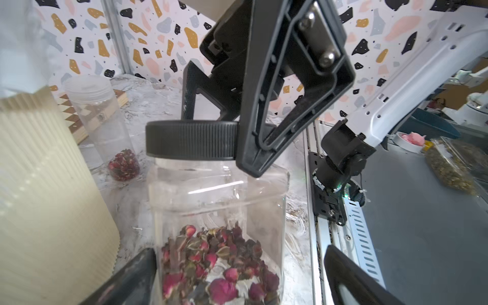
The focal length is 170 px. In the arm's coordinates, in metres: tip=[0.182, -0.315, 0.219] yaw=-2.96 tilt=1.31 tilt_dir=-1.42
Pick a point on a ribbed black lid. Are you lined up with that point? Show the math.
Ribbed black lid: pixel (189, 139)
Going straight down, the gripper lands: below the image
Error right in the image ≈ -0.031 m
Error up in the image ≈ 0.028 m
Image right, in the arm's axes = (cos(yaw), sin(yaw)) = (cos(-2.96), sin(-2.96)) = (-0.984, -0.181)
Image up, in the arm's axes = (-sin(yaw), cos(yaw)) = (0.181, -0.984)
Move = error right × image right + error up × image up = -0.031 × (-0.984, -0.181) + 0.028 × (0.181, -0.984) = (0.036, -0.022) m
Goal = tip + move = (0.182, -0.315) + (0.036, -0.022) = (0.218, -0.337) m
Length of the move = √(0.036² + (-0.022)²) = 0.042 m
Lined up (within 0.02 m)? 0.042 ≥ 0.02, so no
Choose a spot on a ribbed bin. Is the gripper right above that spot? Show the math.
Ribbed bin: pixel (47, 184)
Going straight down, the gripper lands: below the image
Error right in the image ≈ -0.135 m
Error up in the image ≈ 0.040 m
Image right, in the arm's axes = (cos(yaw), sin(yaw)) = (cos(-2.96), sin(-2.96)) = (-0.984, -0.181)
Image up, in the arm's axes = (-sin(yaw), cos(yaw)) = (0.181, -0.984)
Move = error right × image right + error up × image up = -0.135 × (-0.984, -0.181) + 0.040 × (0.181, -0.984) = (0.140, -0.015) m
Goal = tip + move = (0.182, -0.315) + (0.140, -0.015) = (0.322, -0.330) m
Length of the move = √(0.140² + (-0.015)²) = 0.141 m
Lined up (within 0.02 m)? 0.141 ≥ 0.02, so no
